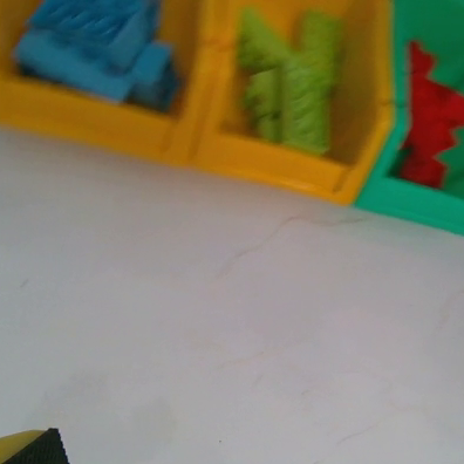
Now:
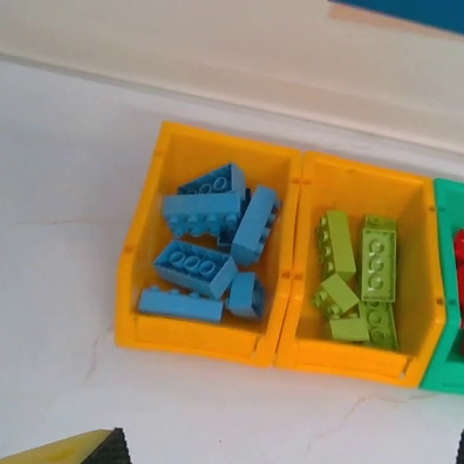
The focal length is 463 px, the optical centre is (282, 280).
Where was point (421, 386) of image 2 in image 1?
[356, 203]
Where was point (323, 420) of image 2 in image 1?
[246, 236]
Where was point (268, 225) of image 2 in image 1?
out of view
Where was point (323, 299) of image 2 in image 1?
[252, 96]
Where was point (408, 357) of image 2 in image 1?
[345, 170]
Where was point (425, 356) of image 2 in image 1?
[364, 170]
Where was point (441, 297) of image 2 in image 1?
[389, 97]
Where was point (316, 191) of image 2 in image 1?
out of view
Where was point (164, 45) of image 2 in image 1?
out of view
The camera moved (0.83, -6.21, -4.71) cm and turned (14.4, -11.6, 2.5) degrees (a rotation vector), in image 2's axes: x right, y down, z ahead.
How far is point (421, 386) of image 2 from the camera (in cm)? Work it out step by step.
Same point in image 1: (356, 203)
Lens distortion: small
Without the rotation = (356, 203) rotated by (-14.4, 11.6, -2.5) degrees = (455, 314)
Parallax in y = 314 - 386 = -72 px
Pixels from centre = 314 - 280 = 34 px
Depth = (focal length * move down - pixels from centre * move ahead) / parallax = (463 * (-6.21) - 34 * (-4.71)) / (-72) = (-2875.23 - (-160.14)) / (-72) = -2715.09 / (-72) = 37.7 cm
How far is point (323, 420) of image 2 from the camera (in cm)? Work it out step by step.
Same point in image 1: (246, 236)
Lens distortion: small
Without the rotation = (246, 236) rotated by (-14.4, 11.6, -2.5) degrees = (341, 353)
Parallax in y = 353 - 420 = -67 px
Pixels from centre = 353 - 280 = 73 px
Depth = (focal length * move down - pixels from centre * move ahead) / parallax = (463 * (-6.21) - 73 * (-4.71)) / (-67) = (-2875.23 - (-343.83)) / (-67) = -2531.4 / (-67) = 37.8 cm
